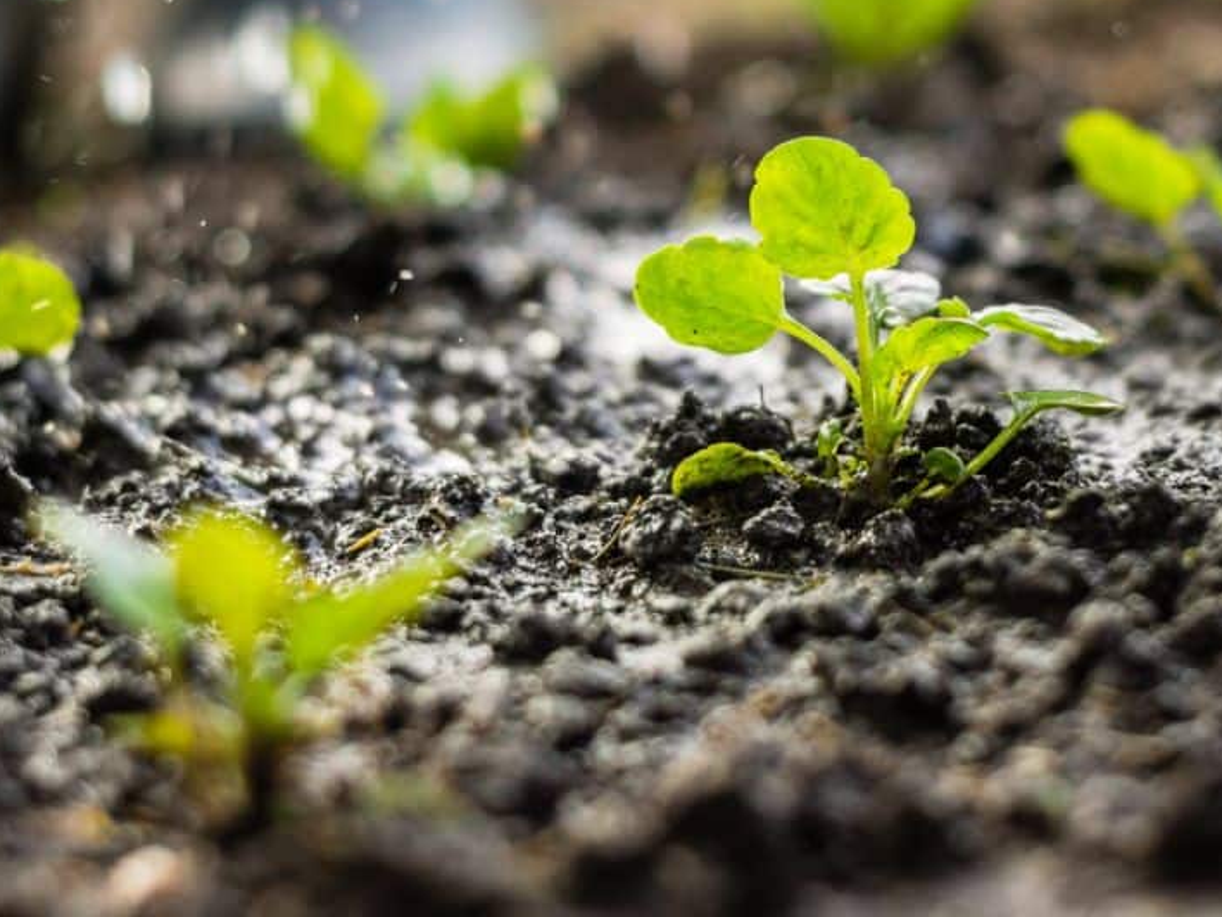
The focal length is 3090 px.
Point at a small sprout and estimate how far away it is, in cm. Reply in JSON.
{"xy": [882, 297], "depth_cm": 62.3}
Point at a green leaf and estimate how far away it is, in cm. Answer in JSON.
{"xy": [377, 601], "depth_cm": 50.0}
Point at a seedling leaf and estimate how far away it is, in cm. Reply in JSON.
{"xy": [829, 209], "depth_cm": 60.1}
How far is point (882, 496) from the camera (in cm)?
61.9
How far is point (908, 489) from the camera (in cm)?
62.2
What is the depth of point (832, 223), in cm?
60.2
